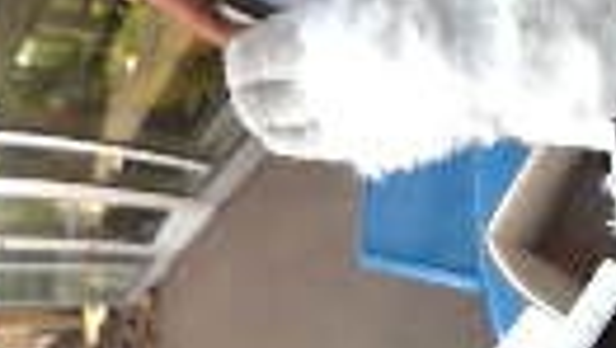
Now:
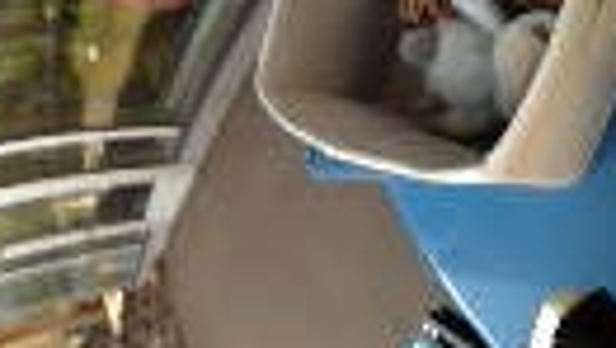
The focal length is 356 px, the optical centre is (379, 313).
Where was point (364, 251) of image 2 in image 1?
[379, 331]
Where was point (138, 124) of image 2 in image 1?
[164, 151]
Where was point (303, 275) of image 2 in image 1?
[309, 339]
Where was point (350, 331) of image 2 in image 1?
out of view
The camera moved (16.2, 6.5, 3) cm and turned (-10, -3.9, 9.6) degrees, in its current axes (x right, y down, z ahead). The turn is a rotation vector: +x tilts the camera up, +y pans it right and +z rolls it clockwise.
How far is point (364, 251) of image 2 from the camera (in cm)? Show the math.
Match in image 1: (379, 331)
Lens distortion: small
Without the rotation = (379, 331) rotated by (10, 3.9, -9.6) degrees = (401, 267)
Parallax in x = 401 - 364 = 37 px
Pixels from centre = 401 - 379 = 22 px
Depth = (focal length * move right - pixels from centre * move ahead) / parallax = (356 * 16.2 - 22 * 3) / 37 = (5767.2 - 66) / 37 = 5701.2 / 37 = 154.1 cm
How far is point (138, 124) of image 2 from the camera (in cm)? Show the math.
Match in image 1: (164, 151)
Lens distortion: too large to triangulate
Depth by eye: about 186.6 cm
